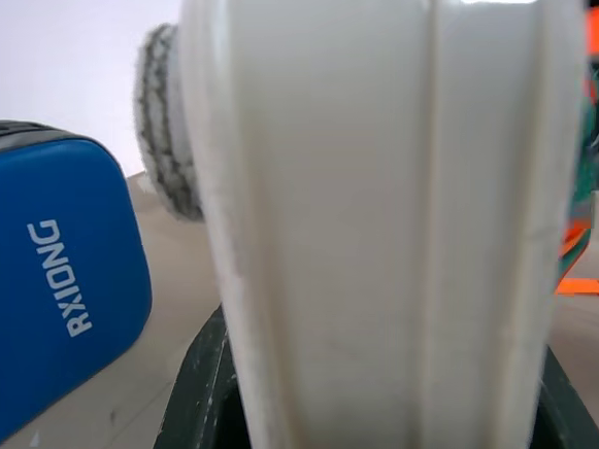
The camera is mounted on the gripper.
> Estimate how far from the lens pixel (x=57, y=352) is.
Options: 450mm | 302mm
302mm
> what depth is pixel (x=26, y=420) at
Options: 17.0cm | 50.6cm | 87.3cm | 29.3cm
29.3cm
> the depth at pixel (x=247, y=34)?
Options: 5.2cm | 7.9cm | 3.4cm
5.2cm
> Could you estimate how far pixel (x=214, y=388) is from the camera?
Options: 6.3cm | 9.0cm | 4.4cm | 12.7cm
6.3cm
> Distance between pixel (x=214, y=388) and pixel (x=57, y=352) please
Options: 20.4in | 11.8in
11.8in
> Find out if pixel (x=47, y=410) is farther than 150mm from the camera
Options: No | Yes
Yes
